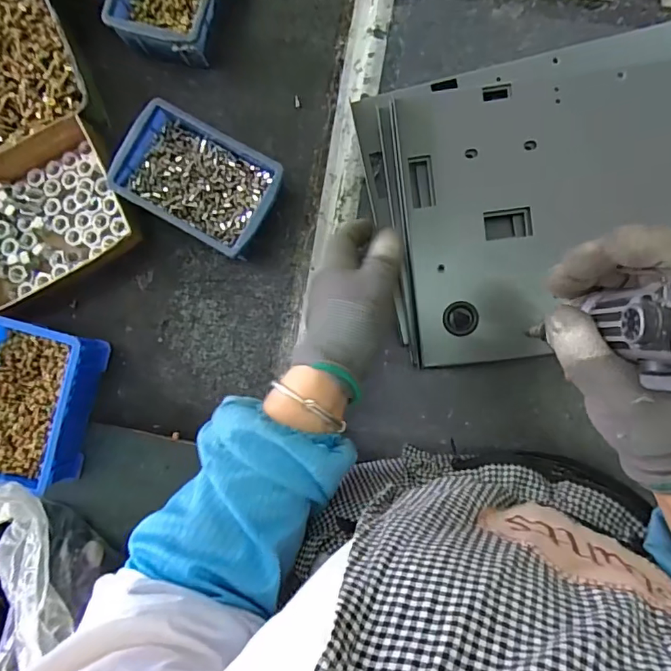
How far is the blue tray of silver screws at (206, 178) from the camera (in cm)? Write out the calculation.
Edge pixels: (125, 137), (266, 217)
Real size ~ 15.3 cm
Size in the image = sqrt((266 - 125)**2 + (217 - 137)**2) = 162 px
Focal length ~ 500 px
Depth = focal length * real size / size in the image = 500 * 15.3 / 162 = 47.2 cm
